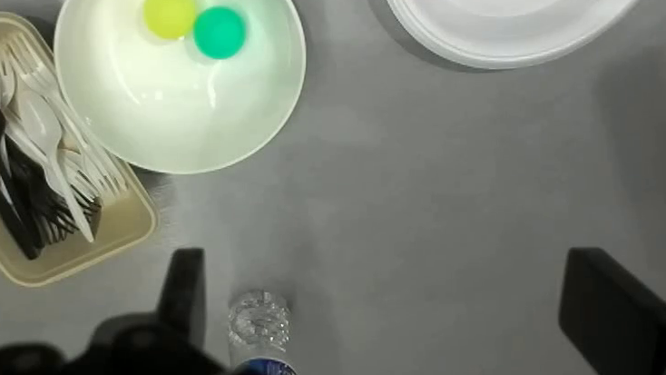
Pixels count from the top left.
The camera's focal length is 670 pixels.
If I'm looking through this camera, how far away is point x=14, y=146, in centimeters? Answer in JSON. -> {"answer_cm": 53.8}
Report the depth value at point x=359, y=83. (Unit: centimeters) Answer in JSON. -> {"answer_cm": 57.2}
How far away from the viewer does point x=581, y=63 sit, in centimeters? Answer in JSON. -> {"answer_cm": 59.5}
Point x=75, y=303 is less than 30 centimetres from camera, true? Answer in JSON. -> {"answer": false}
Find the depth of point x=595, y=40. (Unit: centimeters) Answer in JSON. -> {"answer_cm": 58.6}
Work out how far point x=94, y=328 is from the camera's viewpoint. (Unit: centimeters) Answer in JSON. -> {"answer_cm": 66.3}
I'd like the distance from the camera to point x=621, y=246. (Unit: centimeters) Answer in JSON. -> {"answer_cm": 71.0}
